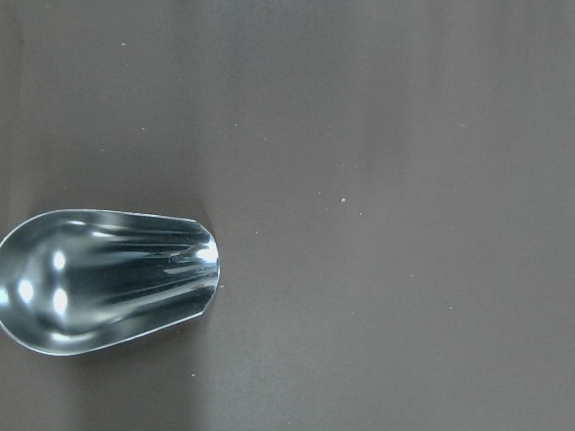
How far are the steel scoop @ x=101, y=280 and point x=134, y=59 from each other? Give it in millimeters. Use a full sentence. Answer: A straight line from the steel scoop @ x=101, y=280 to point x=134, y=59 would be 165 mm long.
